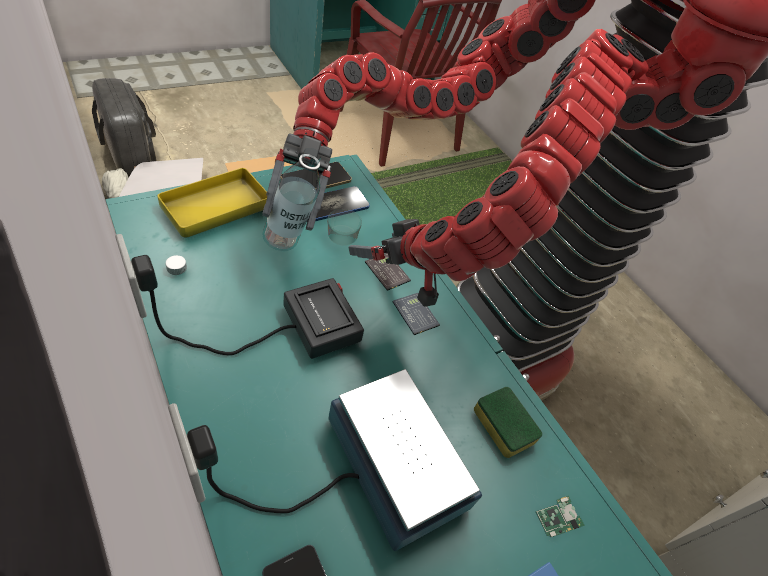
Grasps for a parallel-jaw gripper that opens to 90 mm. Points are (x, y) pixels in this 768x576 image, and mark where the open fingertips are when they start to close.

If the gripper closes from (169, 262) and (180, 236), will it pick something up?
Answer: No

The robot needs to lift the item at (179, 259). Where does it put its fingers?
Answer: [[159, 270], [193, 264]]

